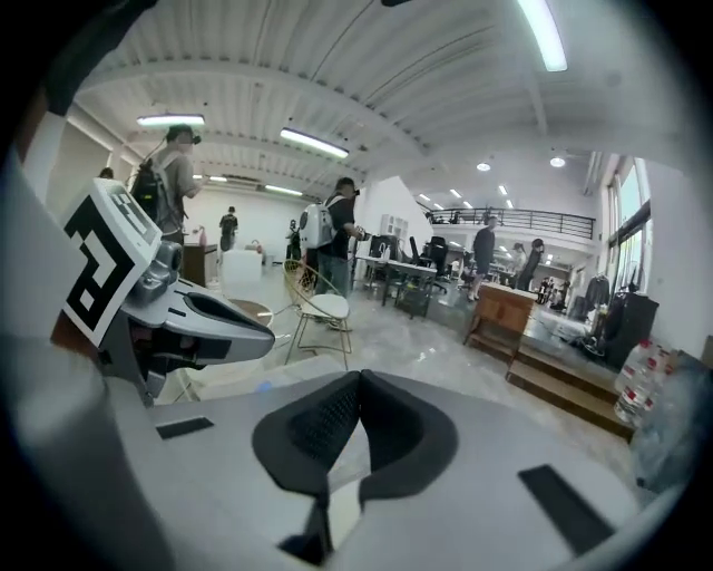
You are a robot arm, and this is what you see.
Length of the straight line joining the spot at pixel (438, 147) and the spot at pixel (309, 334)? In meters, please. Format: JSON
Answer:
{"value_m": 3.38}
distance from camera to the spot at pixel (318, 370)? In meters, please. Format: JSON
Answer:
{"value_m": 0.82}
Can you tell how far the spot at pixel (373, 364) is from the camera? In meters, please. Format: JSON
Answer:
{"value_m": 1.31}
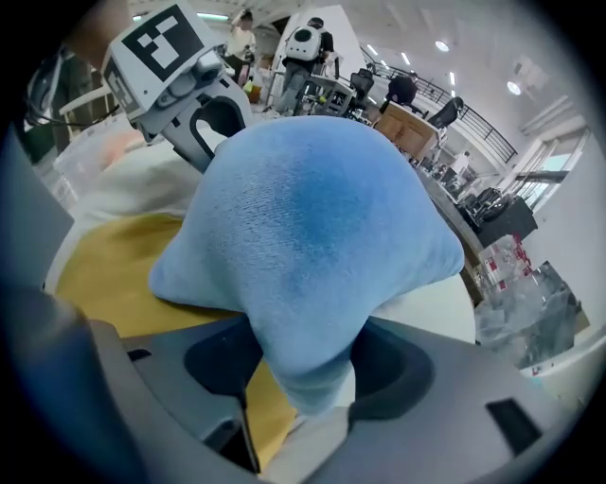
distance from camera to the spot at pixel (405, 130)? In meters, please. Format: JSON
Answer:
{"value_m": 1.07}
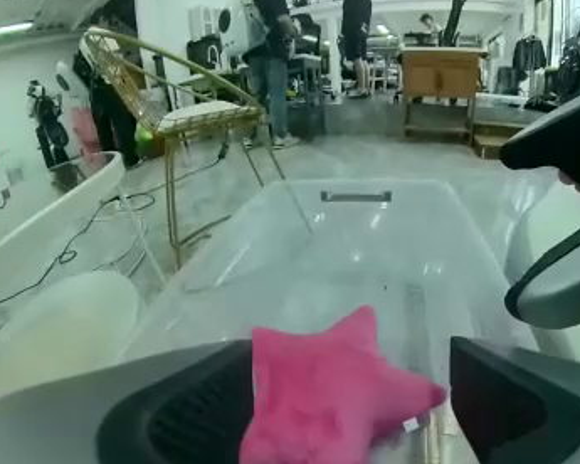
distance from camera to the spot at pixel (476, 207)? In meters, please. Format: JSON
Answer:
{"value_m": 0.90}
